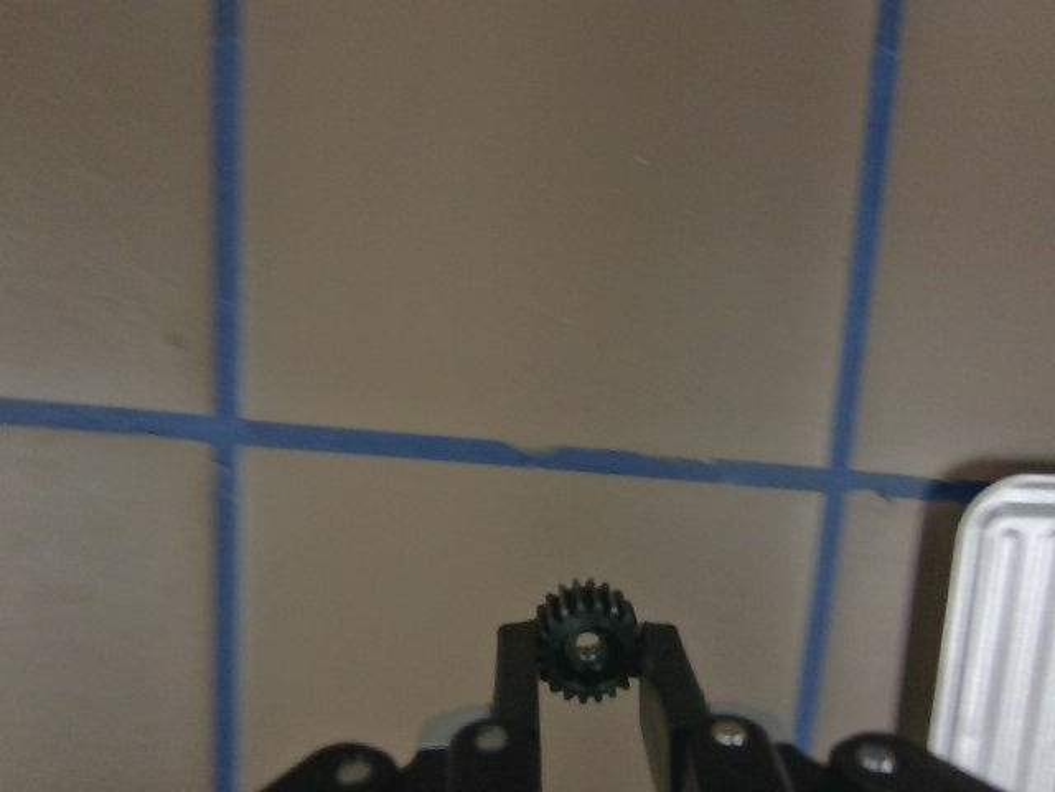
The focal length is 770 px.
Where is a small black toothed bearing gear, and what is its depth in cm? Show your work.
Location: (587, 629)
Edge pixels: (587, 581), (592, 699)
Span in the image = sqrt((592 - 587)^2 + (699 - 581)^2) = 118 px
Real span: about 2.3 cm
Depth = focal length * real span / span in the image = 770 * 2.3 / 118 = 15.0 cm
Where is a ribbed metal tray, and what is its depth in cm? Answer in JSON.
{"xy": [998, 636], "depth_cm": 33.2}
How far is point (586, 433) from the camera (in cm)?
30.6
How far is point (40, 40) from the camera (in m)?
0.27
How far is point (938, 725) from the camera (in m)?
0.34
